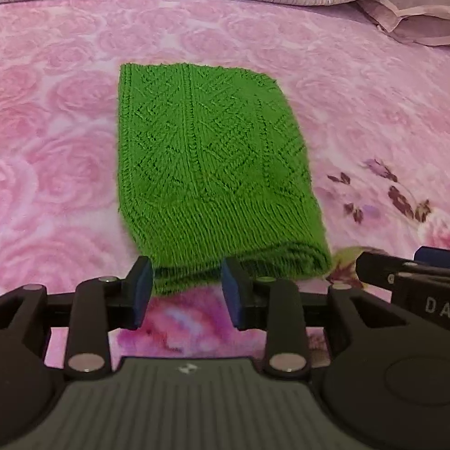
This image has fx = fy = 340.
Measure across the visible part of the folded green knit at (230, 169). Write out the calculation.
Physical span ~ 18.3 cm
Edges: (117, 182), (308, 161)
Span in pixels = sqrt((308 - 117)**2 + (182 - 161)**2) = 192 px
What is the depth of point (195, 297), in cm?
26.2
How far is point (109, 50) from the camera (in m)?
0.557
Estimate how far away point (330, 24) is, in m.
0.771
